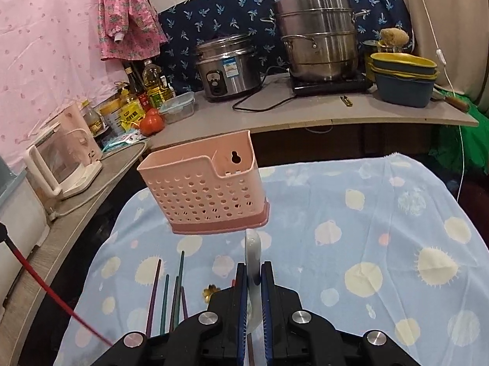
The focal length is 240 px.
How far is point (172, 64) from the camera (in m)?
1.069
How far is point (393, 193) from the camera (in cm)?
35.7
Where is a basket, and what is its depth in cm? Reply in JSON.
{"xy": [206, 184], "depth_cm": 35.3}
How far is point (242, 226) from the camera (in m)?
0.405
